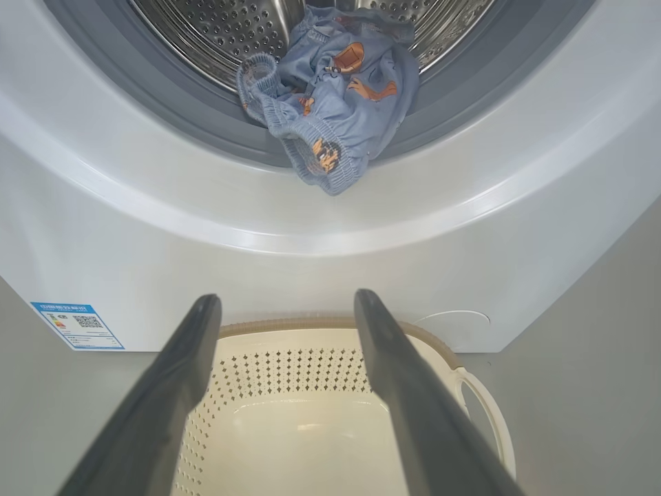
What's the distance from my viewpoint to the spot at pixel (509, 172)? [inches] Number only.
10.3

Quick one: depth of the grey-blue gasket at (131, 89)? [inches] Number only.
7.7

Is the spot at pixel (474, 312) nearer than 8.2in to the camera or not?
No.

how far away is the spot at pixel (2, 29) from the camera in this shot
[inches] Number only.
6.3

